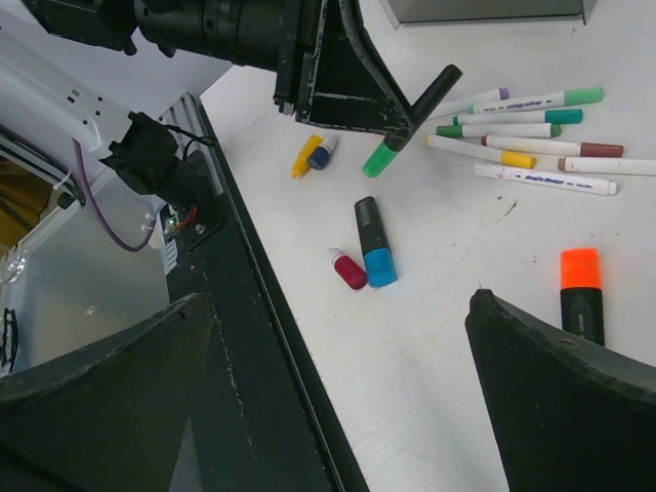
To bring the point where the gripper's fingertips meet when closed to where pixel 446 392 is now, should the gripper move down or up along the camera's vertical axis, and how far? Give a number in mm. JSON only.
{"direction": "down", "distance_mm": 97}

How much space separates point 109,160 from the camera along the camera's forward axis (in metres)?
0.563

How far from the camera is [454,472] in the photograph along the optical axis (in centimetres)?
31.8

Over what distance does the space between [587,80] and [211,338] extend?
1.560ft

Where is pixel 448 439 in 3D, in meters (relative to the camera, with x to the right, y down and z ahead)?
(0.092, 0.147, 0.330)

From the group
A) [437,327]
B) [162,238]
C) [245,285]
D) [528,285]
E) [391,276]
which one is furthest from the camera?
[162,238]

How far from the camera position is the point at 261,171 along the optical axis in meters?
0.619

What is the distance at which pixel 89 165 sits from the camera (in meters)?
0.867

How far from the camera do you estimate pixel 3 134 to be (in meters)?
0.808

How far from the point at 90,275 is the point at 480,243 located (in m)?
0.639

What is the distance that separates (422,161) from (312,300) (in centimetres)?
18.9

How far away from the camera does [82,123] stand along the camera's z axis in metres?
0.522

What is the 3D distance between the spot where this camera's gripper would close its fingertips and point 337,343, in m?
0.283

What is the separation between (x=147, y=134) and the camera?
57.4 centimetres

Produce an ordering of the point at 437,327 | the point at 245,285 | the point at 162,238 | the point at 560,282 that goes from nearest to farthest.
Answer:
the point at 560,282, the point at 437,327, the point at 245,285, the point at 162,238

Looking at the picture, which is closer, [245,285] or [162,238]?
[245,285]

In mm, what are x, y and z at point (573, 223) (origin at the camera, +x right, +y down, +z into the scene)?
(201, -18, 354)

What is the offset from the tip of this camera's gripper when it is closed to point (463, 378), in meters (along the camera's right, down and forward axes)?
(0.104, 0.086, 0.196)

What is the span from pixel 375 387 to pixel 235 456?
15.9 centimetres

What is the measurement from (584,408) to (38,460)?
89 millimetres

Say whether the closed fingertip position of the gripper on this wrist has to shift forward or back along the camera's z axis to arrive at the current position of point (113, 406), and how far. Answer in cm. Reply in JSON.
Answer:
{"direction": "back", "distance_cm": 6.2}

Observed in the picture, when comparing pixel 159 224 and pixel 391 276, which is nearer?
pixel 391 276

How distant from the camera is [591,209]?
13.84 inches

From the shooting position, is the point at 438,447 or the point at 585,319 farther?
the point at 438,447

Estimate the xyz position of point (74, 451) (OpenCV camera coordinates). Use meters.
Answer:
(-0.043, 0.035, 0.075)

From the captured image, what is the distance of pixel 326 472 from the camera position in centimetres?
37.0

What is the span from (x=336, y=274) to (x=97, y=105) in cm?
35.0
